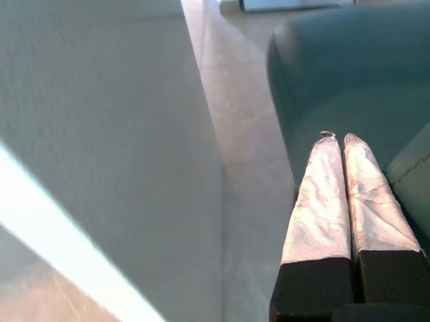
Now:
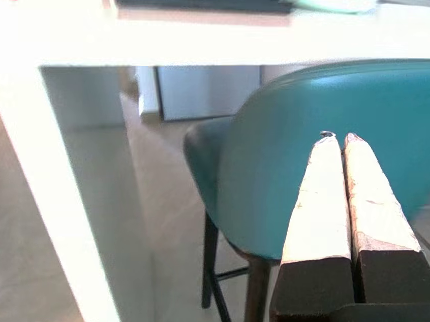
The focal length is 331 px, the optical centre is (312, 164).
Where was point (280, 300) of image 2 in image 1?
on the gripper
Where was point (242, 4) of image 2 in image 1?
out of view
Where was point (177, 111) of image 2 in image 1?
[258, 0]
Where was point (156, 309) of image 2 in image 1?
[225, 227]
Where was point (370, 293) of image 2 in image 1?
on the gripper
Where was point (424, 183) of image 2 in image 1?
out of view
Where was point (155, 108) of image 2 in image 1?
out of view
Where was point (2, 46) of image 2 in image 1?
out of view
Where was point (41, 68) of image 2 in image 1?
out of view
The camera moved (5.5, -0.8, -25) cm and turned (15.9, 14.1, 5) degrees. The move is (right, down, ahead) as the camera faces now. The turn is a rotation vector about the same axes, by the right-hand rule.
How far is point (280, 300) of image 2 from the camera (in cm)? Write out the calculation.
Match in image 1: it moves with the camera, so can't triangulate
Estimated depth ≈ 6.9 cm
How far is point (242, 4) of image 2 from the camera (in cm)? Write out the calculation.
Match in image 1: out of view, so can't triangulate
Estimated depth ≈ 44.7 cm
